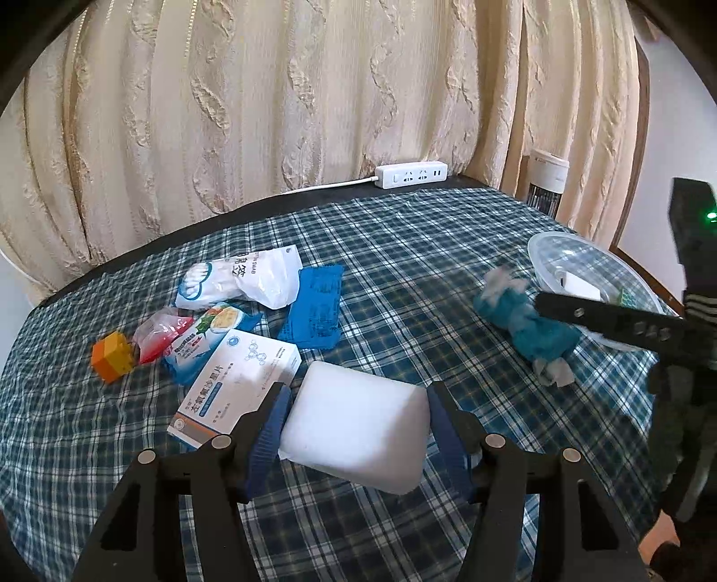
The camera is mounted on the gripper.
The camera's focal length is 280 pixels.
Query: Which would the camera see as farther away: the point at 328,308 or the point at 415,437?
Result: point at 328,308
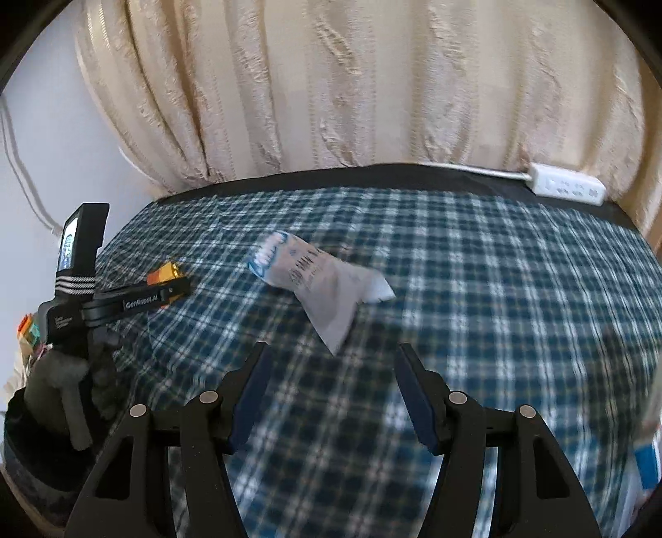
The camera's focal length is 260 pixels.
Query: Which would the camera see as farther away: the point at 332,422 or the point at 299,165?
Result: point at 299,165
